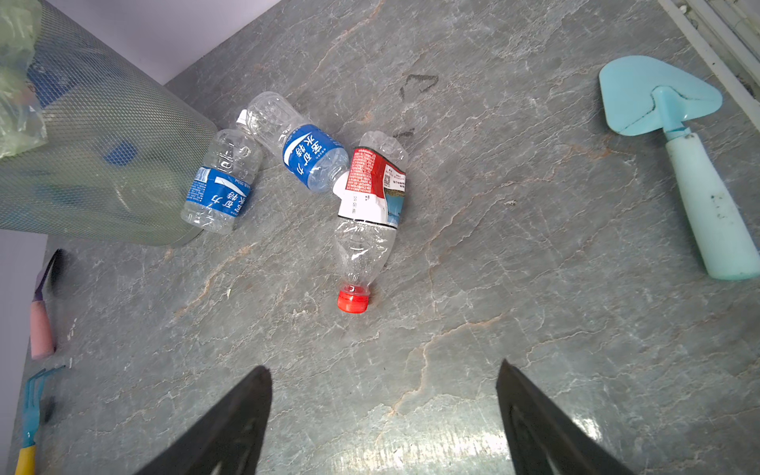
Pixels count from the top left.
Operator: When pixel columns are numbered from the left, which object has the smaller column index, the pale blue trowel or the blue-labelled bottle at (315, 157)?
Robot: the blue-labelled bottle
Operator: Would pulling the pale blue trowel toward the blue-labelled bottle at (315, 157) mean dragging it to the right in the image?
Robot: no
